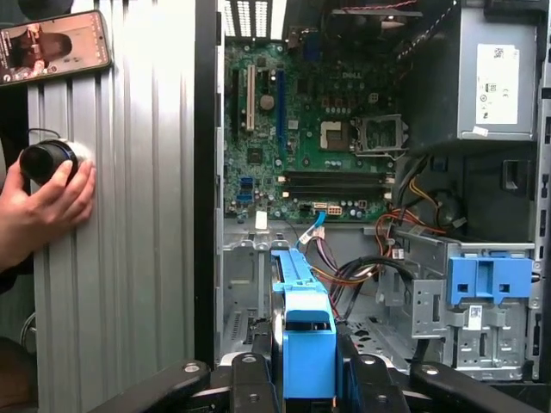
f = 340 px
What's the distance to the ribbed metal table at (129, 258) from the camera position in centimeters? Somewhere near 49.0 cm.
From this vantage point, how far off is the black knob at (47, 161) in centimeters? The depth is 43.3 cm.
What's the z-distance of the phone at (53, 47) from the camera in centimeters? The camera is 46.1 cm from the phone at (53, 47).
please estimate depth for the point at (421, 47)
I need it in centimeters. Maybe 41.4 cm.
